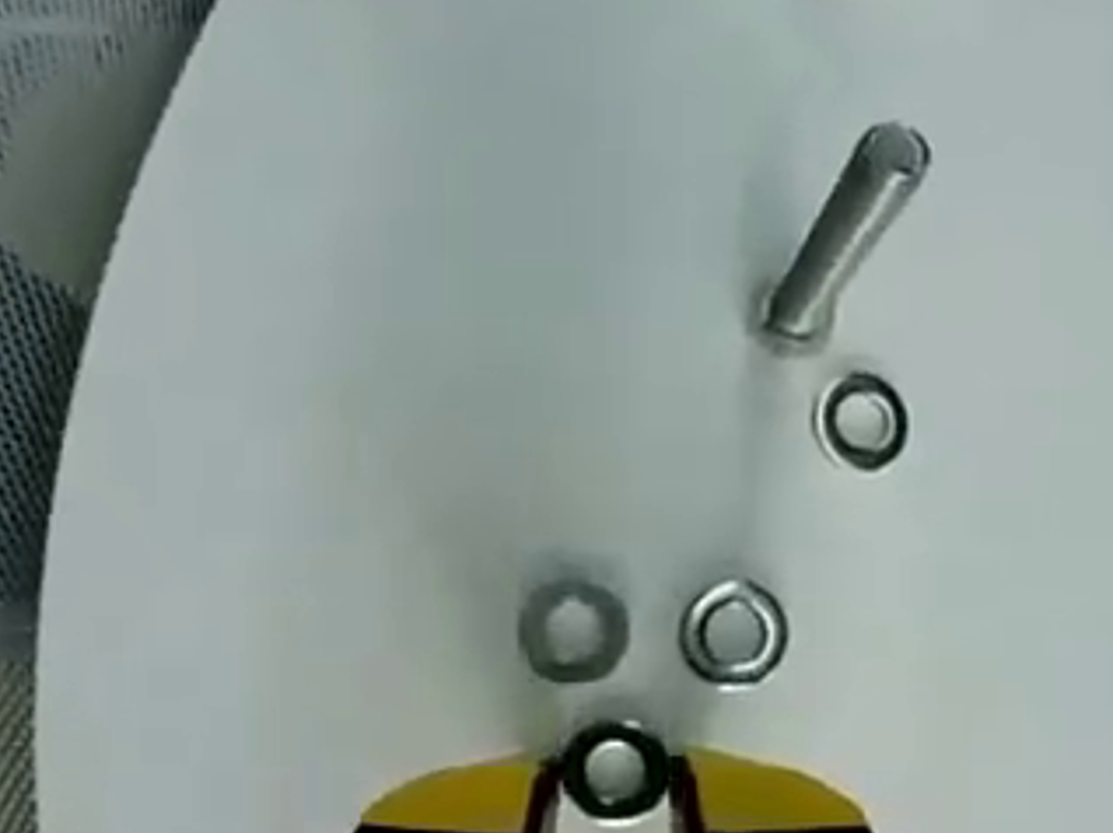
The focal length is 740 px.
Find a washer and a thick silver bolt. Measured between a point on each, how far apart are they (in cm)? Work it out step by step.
Washer: at (733, 596), depth ≈ 12.9 cm
Thick silver bolt: at (890, 159), depth ≈ 8.2 cm
Difference across the image ≈ 6.4 cm
Depth difference = 12.9 - 8.2 = 4.7 cm
Distance = √(difference across the image² + depth difference²) = √(6.4² + 4.7²) = 7.9 cm
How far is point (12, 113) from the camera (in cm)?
15.8
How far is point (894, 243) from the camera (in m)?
0.145
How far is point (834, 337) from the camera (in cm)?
14.0
